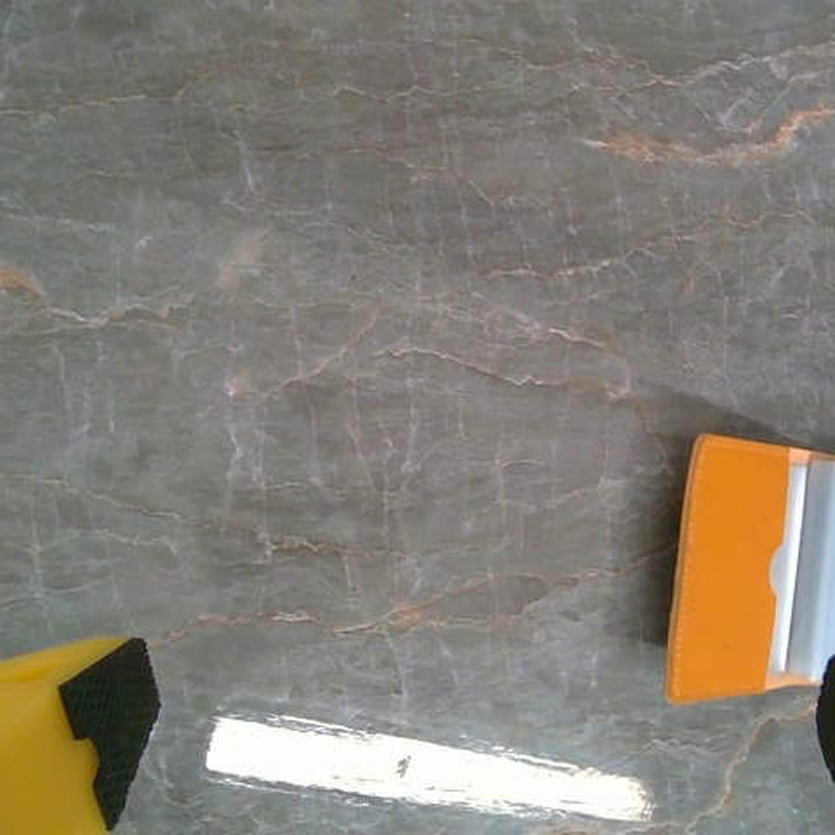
Please say if the card holder seen at column 731, row 574 is on the left or right of the tool.
1. right 2. left
1
Moving forward 80 millimeters along where it's aimed, does the hand stay short of the card holder seen at column 731, row 574?
1. No 2. Yes
2
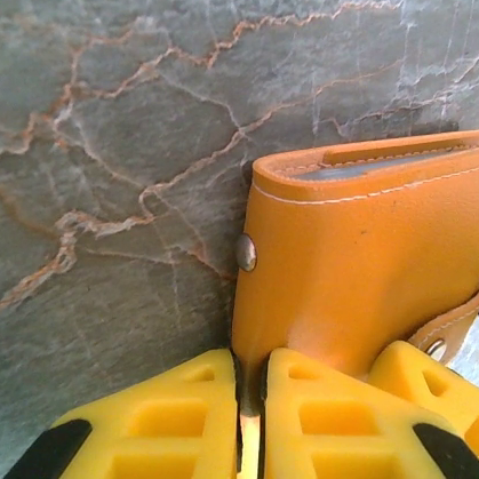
Please say if the card holder seen at column 375, row 262 is on the left or right of the tool.
1. right 2. left
1
